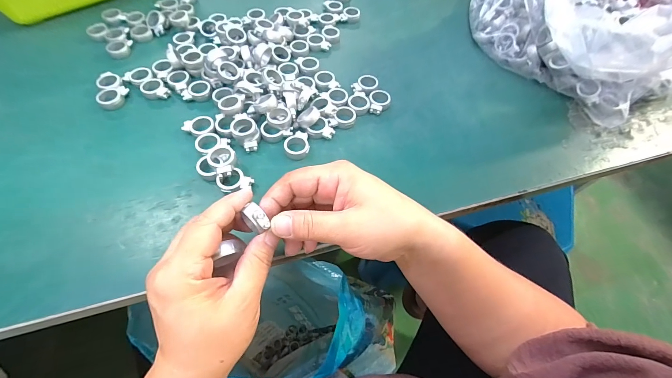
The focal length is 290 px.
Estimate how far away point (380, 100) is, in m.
0.338
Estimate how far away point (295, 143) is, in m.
0.302
